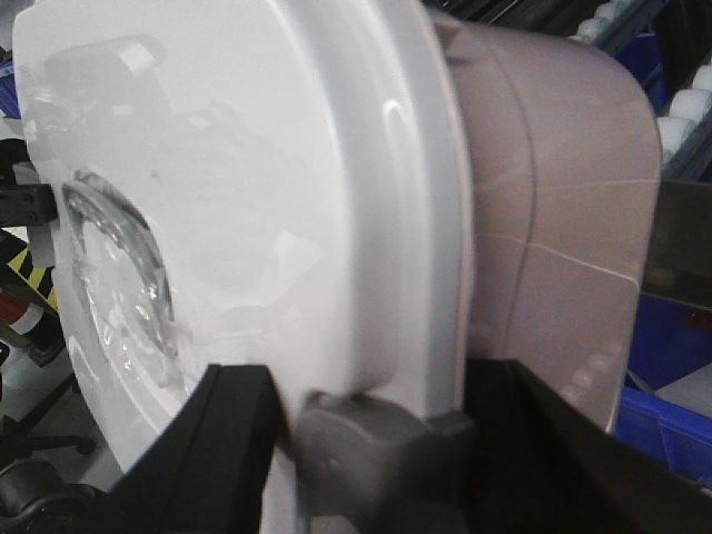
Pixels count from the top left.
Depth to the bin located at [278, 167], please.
~9.3cm
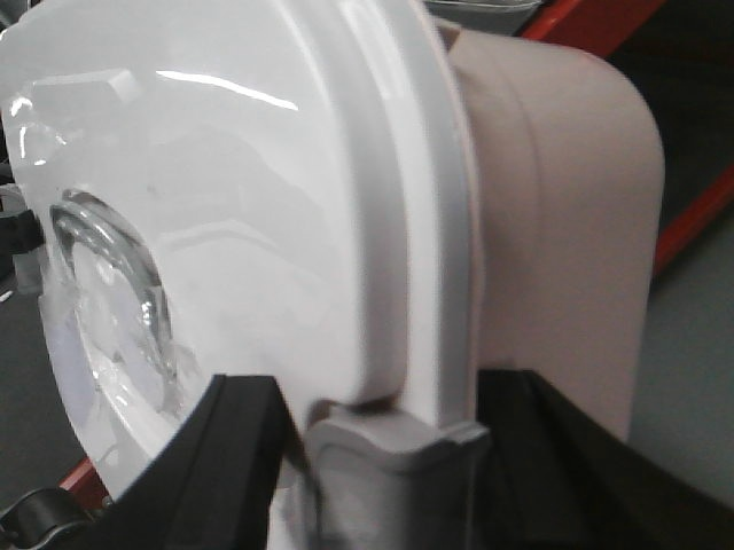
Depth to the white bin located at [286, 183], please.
~10.3cm
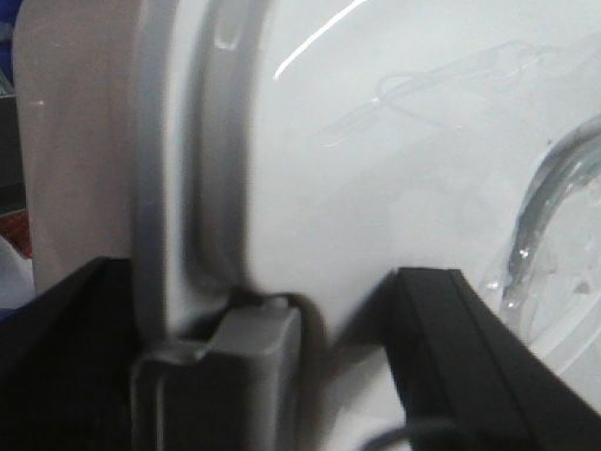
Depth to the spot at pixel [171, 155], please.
~8.3cm
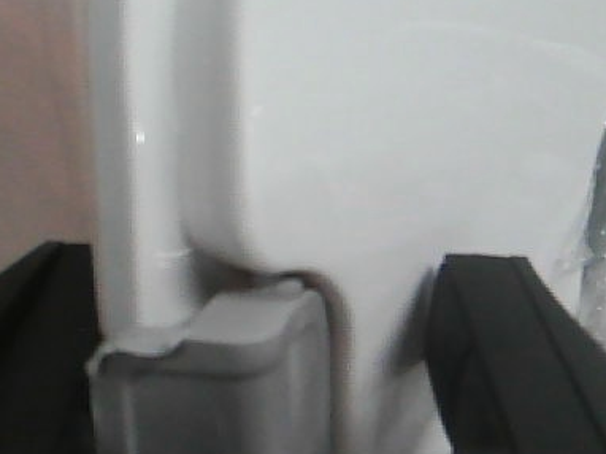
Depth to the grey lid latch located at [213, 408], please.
~8.4cm
